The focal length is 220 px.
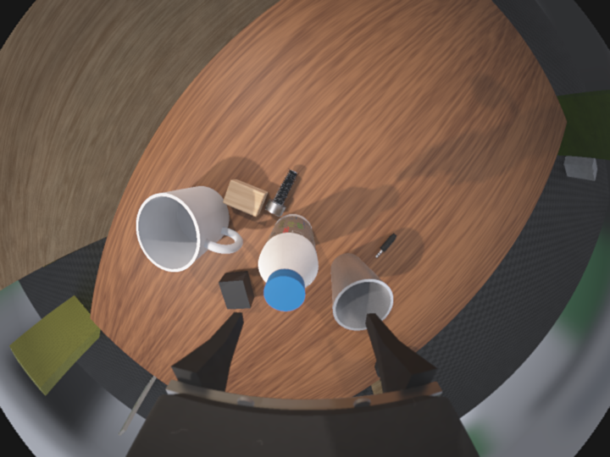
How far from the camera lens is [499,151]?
279 millimetres

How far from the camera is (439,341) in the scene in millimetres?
1479

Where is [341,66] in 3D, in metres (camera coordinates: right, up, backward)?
(0.053, 0.232, -0.252)

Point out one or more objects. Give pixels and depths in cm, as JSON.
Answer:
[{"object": "bottle", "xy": [288, 259], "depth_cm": 17.3}, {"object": "cup", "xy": [358, 294], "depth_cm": 29.2}, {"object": "plug", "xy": [387, 244], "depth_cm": 30.8}, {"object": "mug", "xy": [177, 228], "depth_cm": 29.4}, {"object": "bolt", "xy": [281, 195], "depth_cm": 28.1}, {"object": "block", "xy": [245, 197], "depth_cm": 27.1}]

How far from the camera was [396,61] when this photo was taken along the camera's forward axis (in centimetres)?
24.7

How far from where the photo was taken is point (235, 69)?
250mm

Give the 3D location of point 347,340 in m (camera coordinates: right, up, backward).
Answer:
(0.079, -0.207, -0.364)

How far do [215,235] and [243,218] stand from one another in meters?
0.057

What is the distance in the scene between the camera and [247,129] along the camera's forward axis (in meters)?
0.274

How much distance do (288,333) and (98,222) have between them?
2.448 feet

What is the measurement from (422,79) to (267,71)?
237mm

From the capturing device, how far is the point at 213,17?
34.2 centimetres

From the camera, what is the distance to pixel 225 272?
0.326 metres

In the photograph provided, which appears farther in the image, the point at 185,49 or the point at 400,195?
the point at 185,49

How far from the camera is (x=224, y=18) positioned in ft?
1.221

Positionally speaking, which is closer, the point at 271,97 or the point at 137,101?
the point at 271,97

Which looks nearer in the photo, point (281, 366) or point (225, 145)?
point (225, 145)

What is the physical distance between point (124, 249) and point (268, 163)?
0.318 m
